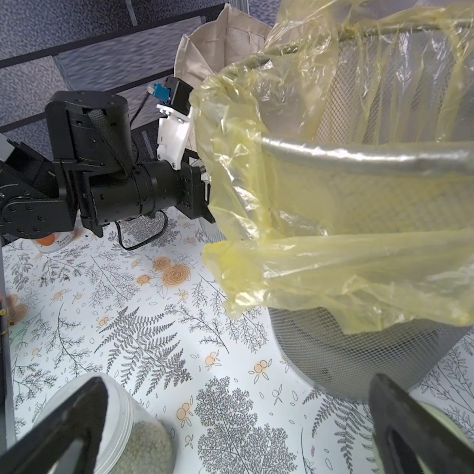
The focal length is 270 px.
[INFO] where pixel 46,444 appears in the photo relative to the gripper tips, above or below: below
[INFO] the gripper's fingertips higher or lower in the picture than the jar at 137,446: higher
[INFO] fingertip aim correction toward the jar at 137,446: left by 7.5 cm / down by 13.4 cm
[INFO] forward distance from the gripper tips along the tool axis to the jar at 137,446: 5.2 cm
